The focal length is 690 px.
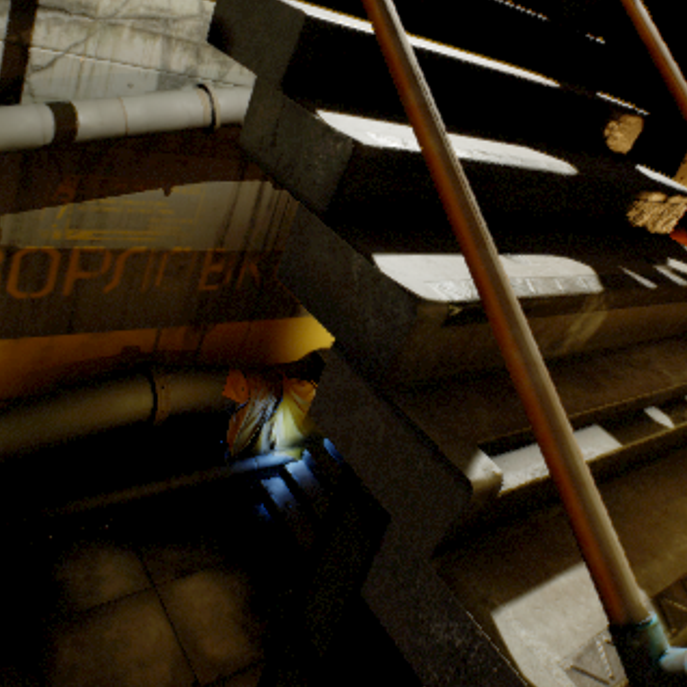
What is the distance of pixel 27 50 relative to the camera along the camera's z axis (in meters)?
7.87

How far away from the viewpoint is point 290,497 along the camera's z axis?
1169 cm

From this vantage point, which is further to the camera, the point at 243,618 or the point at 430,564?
the point at 243,618

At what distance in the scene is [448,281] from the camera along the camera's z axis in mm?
1748

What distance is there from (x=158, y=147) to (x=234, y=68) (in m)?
1.52

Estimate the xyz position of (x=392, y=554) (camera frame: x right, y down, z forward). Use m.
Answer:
(0.12, 0.47, 1.72)

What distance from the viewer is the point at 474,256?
1.60m

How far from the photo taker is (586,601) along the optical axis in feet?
5.49

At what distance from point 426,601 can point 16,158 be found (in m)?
8.58

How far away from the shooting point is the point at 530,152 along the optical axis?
2427 millimetres

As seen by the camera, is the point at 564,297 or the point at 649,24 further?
the point at 649,24

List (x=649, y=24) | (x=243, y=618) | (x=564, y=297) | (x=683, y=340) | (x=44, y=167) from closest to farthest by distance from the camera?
(x=564, y=297) < (x=683, y=340) < (x=649, y=24) < (x=44, y=167) < (x=243, y=618)

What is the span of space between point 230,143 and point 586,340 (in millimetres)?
8686

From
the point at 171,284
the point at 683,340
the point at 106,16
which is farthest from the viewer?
the point at 171,284

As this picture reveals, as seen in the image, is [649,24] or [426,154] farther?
[649,24]

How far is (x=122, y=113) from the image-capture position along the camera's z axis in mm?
7698

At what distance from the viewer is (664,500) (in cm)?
211

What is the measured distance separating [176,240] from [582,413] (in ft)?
30.7

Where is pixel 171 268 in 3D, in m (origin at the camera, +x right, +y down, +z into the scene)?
(-2.57, -1.24, 10.81)

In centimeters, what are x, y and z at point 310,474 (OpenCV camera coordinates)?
(-47, 197, 1190)

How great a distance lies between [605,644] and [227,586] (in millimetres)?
9338

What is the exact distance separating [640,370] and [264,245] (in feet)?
31.8

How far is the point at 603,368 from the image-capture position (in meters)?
2.19
